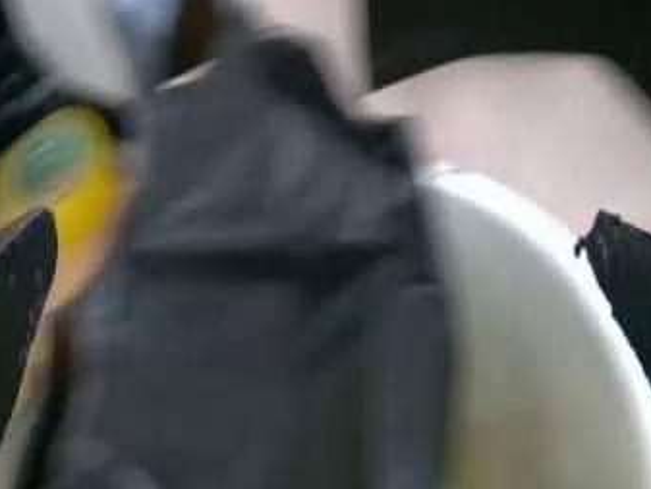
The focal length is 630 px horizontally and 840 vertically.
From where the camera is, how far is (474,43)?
43.3 centimetres

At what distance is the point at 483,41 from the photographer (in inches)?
16.94

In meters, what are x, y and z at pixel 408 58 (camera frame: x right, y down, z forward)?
(0.057, -0.098, 0.448)

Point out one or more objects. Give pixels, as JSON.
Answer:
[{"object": "bag", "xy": [259, 329]}]

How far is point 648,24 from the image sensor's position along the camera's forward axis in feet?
1.221

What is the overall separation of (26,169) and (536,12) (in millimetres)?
504

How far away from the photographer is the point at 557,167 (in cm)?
49.6

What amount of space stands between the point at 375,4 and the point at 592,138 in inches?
6.84

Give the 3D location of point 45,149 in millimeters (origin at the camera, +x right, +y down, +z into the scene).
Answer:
(-299, -76, 638)

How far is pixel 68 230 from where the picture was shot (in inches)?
23.81

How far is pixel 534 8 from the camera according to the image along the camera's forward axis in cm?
40.9

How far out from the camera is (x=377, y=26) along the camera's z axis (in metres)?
0.434

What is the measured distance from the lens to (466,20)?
42.2cm
